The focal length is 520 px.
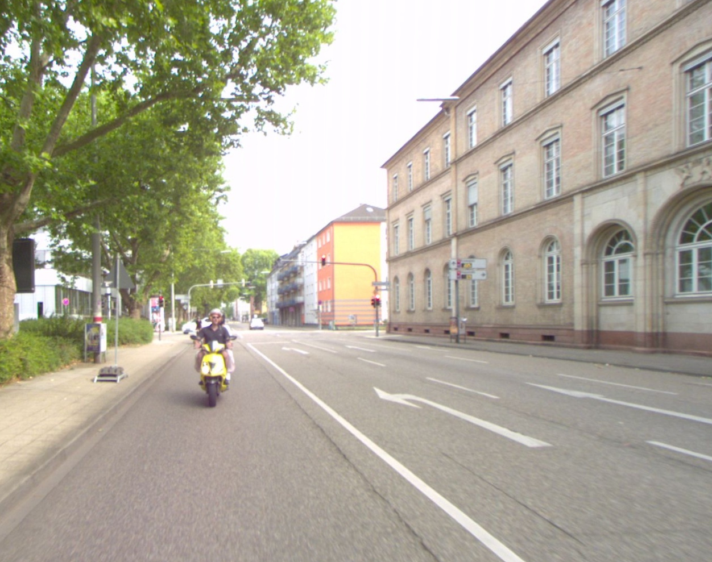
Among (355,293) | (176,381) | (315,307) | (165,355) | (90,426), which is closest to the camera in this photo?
(90,426)

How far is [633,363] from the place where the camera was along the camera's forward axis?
17180 millimetres

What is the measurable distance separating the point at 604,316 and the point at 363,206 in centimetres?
4566

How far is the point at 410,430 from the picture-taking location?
24.5 feet

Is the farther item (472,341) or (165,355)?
(472,341)

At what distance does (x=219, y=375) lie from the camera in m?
8.57

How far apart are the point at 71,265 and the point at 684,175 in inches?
1338

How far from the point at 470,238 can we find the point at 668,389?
1880cm

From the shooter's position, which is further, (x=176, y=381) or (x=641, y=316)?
(x=641, y=316)

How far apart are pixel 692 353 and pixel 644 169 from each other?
5798mm

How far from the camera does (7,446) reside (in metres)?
5.36

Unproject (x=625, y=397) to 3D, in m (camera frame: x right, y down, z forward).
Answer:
(4.66, 2.18, 10.74)

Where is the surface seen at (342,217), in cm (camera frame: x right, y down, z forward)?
(-226, -698, 6071)

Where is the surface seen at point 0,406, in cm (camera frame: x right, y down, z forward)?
(-621, 216, 774)

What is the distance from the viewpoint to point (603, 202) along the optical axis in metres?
21.1

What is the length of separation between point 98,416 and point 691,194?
17324mm

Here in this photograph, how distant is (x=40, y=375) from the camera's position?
10.6 meters

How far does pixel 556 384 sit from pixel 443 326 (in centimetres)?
2149

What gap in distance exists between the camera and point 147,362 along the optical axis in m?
16.7

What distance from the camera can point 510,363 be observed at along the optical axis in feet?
57.8

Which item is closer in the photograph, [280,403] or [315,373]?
[280,403]

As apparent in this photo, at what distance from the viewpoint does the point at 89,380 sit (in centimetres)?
1145

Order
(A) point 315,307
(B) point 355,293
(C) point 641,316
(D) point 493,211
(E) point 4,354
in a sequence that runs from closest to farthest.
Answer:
(E) point 4,354 < (C) point 641,316 < (D) point 493,211 < (B) point 355,293 < (A) point 315,307
